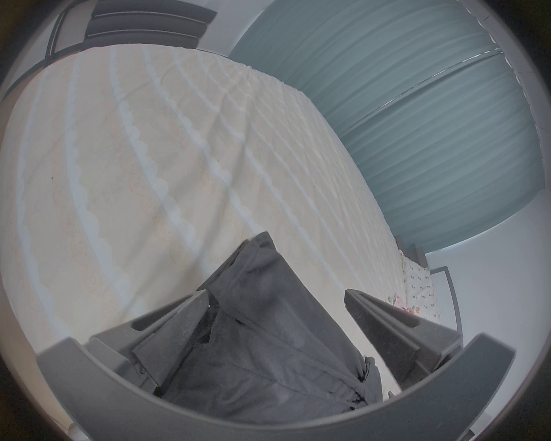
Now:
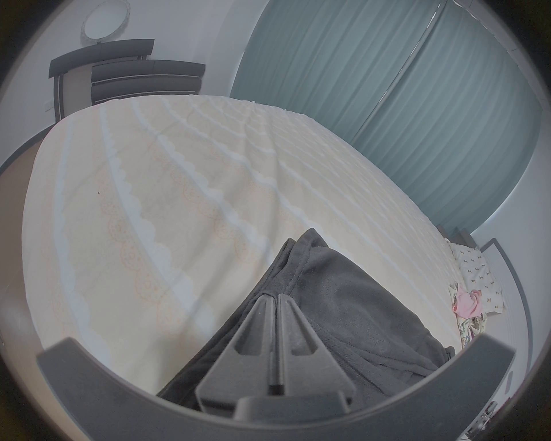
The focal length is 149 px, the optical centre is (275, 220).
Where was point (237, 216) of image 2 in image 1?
[178, 215]
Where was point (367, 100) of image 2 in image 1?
[372, 100]
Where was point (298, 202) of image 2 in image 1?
[250, 202]
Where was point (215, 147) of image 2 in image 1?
[178, 122]
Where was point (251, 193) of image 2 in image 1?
[200, 188]
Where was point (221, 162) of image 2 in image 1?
[179, 144]
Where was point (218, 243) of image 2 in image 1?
[155, 244]
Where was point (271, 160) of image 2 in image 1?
[236, 147]
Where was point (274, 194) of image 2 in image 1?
[225, 191]
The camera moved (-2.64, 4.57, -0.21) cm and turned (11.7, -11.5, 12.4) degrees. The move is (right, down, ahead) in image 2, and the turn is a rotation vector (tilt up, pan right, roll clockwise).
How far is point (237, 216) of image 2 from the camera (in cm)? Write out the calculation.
Match in image 1: (178, 215)
Lens distortion: too large to triangulate
Estimated depth ≈ 14.9 cm
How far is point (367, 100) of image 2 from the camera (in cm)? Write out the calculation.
Match in image 1: (372, 100)
Lens distortion: too large to triangulate
Estimated depth ≈ 96.7 cm
